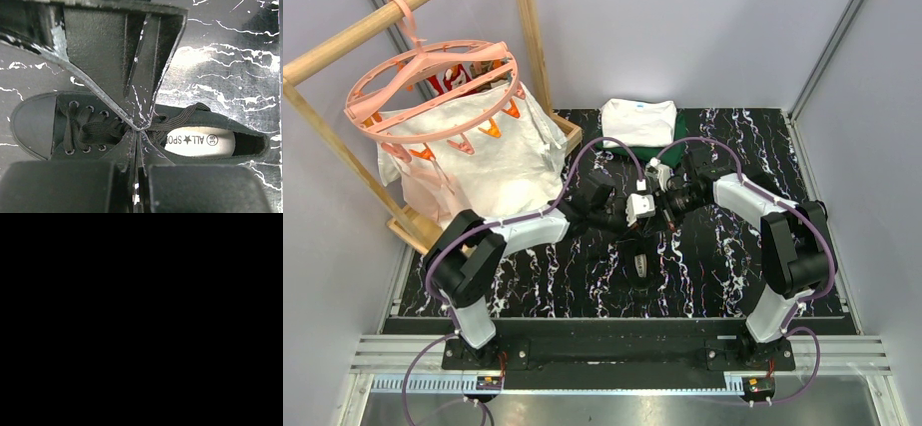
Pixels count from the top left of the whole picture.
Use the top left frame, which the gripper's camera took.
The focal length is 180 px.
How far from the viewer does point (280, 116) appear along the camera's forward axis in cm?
23.2

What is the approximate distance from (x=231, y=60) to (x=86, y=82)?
0.222 m

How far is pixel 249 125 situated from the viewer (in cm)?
22.8

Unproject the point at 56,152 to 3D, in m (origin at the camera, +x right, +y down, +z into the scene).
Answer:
(-0.085, 0.046, 0.178)

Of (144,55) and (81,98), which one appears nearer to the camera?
(144,55)

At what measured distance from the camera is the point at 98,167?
0.036 metres

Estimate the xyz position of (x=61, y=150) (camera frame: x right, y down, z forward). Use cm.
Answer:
(-8.0, 4.4, 17.7)

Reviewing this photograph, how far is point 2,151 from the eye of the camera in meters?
0.214

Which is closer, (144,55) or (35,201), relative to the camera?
(35,201)

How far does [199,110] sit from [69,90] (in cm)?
15.9

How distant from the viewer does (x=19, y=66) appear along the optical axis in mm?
232

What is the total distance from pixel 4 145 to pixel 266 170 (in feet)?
1.060

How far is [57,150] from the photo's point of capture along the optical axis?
17.7 centimetres

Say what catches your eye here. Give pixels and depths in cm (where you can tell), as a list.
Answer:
- laces (100, 131)
- black sneaker (223, 119): 17.2 cm
- black marbled table (232, 57): 24.2 cm

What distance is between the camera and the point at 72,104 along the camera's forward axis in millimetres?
176

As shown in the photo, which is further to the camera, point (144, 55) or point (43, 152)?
point (43, 152)

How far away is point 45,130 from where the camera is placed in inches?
6.98

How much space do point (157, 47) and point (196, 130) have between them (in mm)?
129
